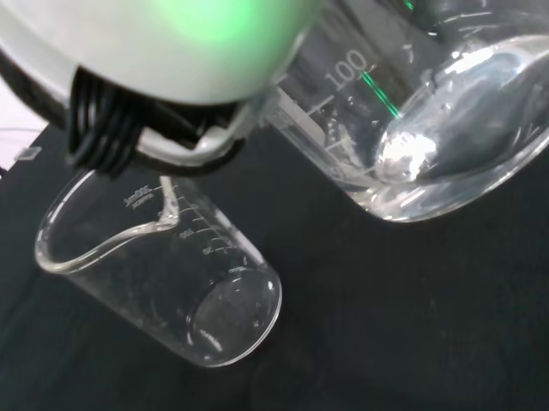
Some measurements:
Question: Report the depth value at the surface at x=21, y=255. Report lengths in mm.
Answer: 438 mm

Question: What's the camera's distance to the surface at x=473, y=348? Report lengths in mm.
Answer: 201 mm

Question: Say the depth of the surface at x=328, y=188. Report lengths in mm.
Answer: 301 mm

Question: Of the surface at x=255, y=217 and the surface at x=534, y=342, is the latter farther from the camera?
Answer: no

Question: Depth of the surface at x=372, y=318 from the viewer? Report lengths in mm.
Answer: 232 mm

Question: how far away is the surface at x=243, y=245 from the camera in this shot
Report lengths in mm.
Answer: 281 mm

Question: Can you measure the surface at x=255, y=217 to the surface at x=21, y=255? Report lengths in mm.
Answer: 235 mm

